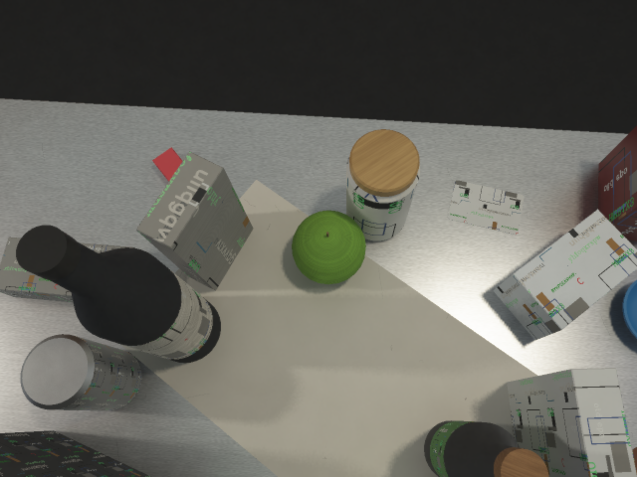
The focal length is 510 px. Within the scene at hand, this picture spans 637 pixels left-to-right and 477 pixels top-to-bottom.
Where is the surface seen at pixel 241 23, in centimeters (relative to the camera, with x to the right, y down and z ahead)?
(-25.8, -72.0, 173.0)

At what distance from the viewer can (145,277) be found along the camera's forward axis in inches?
15.69

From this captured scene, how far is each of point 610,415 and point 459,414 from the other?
189mm

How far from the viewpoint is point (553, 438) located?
43.4 centimetres

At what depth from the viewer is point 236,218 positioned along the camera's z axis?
0.563m

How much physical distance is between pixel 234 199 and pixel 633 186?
0.423 metres

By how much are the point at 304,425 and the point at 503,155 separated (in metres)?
0.407

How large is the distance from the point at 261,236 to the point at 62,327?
0.250m

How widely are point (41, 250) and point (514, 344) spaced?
0.477m

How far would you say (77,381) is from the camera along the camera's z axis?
1.514ft

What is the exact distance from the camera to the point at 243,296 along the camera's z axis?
0.604 meters

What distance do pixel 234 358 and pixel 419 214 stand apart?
0.277m

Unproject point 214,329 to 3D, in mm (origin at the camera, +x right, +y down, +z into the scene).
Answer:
(-113, 99, 565)

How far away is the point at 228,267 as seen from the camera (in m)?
0.611

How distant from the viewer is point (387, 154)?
19.52 inches

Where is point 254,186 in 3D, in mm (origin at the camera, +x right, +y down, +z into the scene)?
(-81, -66, 650)

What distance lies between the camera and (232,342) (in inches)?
23.13

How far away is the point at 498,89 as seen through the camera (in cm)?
160.1
